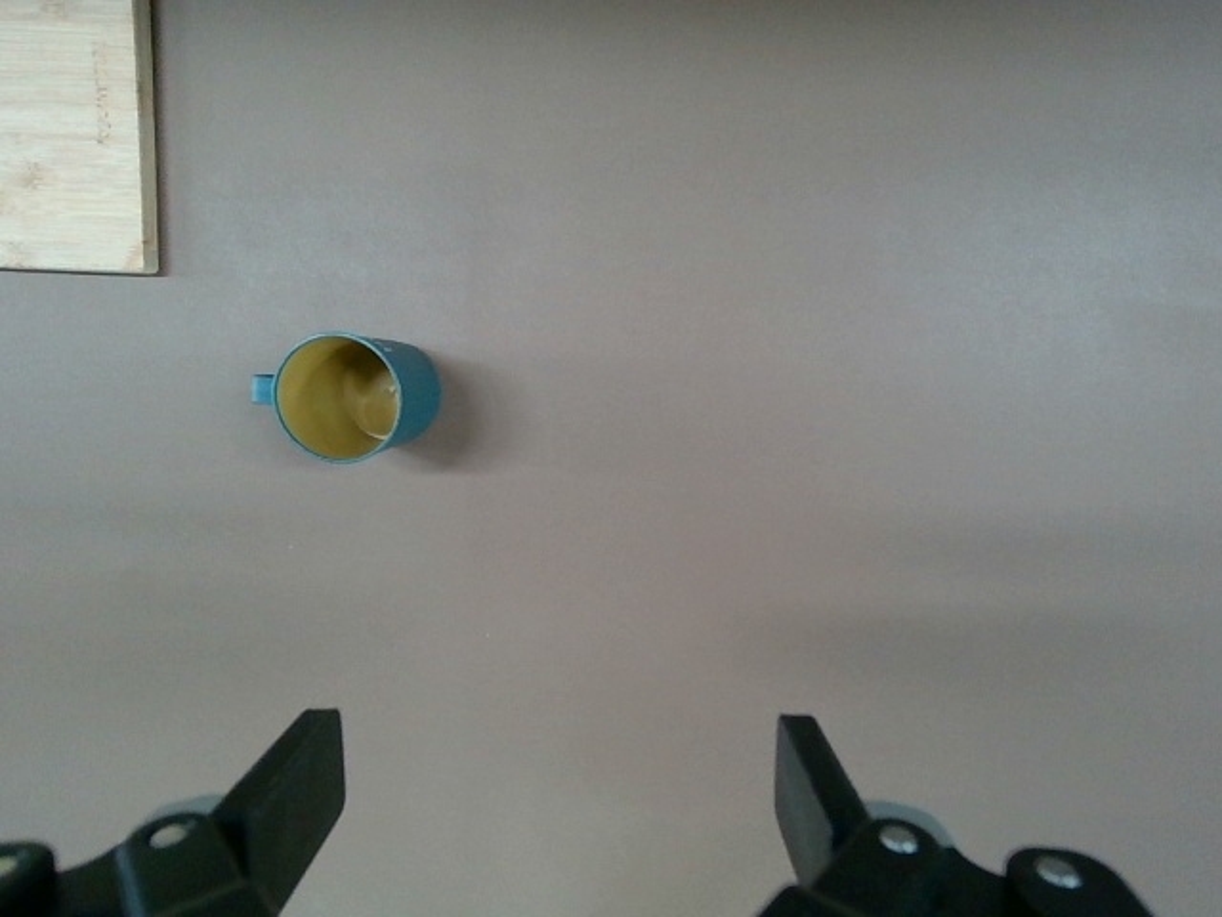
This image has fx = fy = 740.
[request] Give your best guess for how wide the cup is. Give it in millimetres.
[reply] approx. 109 millimetres
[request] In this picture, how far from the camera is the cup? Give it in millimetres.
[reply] approx. 549 millimetres
